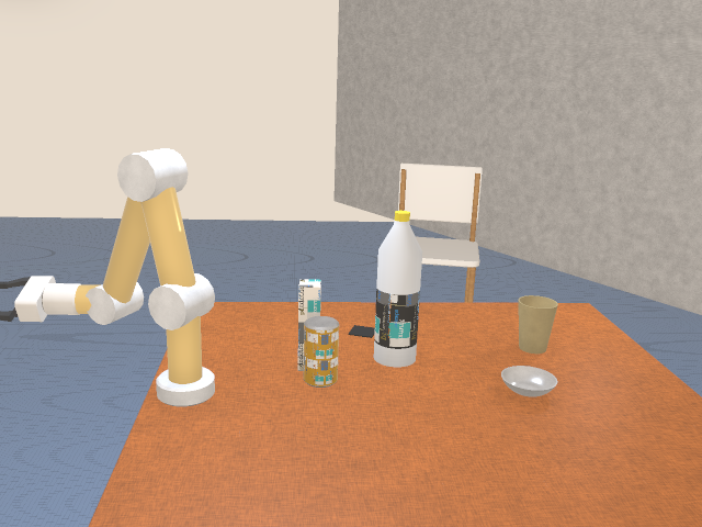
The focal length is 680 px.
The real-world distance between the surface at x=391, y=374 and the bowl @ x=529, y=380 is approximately 0.27 m.
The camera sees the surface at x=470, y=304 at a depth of 1.75 m.
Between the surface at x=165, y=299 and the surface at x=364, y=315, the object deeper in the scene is the surface at x=364, y=315.
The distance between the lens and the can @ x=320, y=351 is 1.26 m.
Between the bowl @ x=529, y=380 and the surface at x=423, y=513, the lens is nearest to the surface at x=423, y=513.
